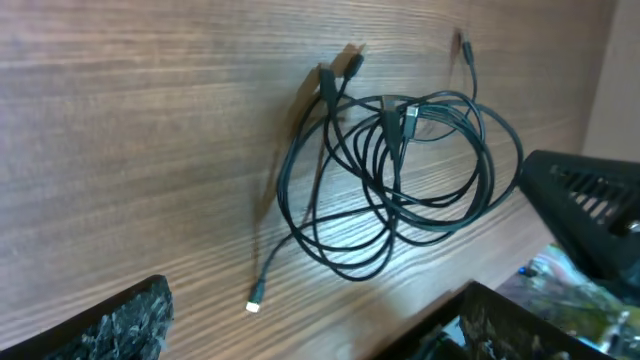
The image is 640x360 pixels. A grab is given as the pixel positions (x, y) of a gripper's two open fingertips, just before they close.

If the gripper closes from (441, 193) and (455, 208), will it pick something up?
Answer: Yes

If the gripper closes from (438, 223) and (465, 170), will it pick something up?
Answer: No

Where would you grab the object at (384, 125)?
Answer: [[441, 179], [460, 212]]

